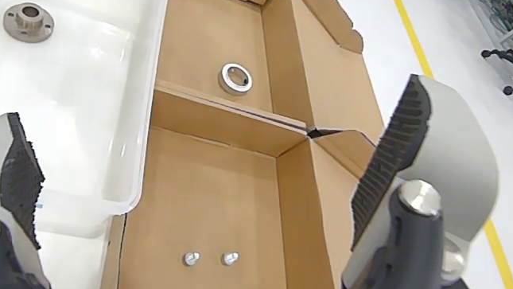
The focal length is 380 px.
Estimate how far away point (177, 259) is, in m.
0.386
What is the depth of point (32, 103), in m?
0.410
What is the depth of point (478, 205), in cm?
7.7
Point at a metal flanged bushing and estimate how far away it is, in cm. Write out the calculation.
Location: (27, 22)
Edge pixels: (28, 2), (28, 41)
Apparent size = 41 - 2 = 39 px
Real size: about 4.7 cm
Depth = focal length * real size / apparent size = 380 * 4.7 / 39 = 45.8 cm
